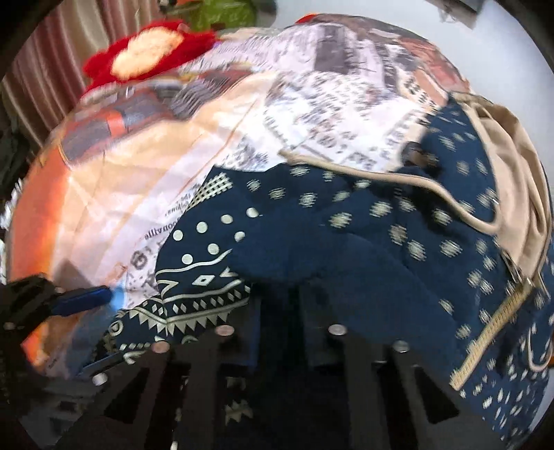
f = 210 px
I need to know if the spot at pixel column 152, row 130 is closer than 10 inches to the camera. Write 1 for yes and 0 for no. 1
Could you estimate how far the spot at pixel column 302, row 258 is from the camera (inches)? About 4.9 inches.
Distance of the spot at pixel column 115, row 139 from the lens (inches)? About 5.0 inches.
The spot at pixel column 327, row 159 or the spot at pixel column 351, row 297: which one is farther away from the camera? The spot at pixel column 327, row 159.
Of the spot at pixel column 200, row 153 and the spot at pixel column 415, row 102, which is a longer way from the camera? The spot at pixel column 415, row 102.
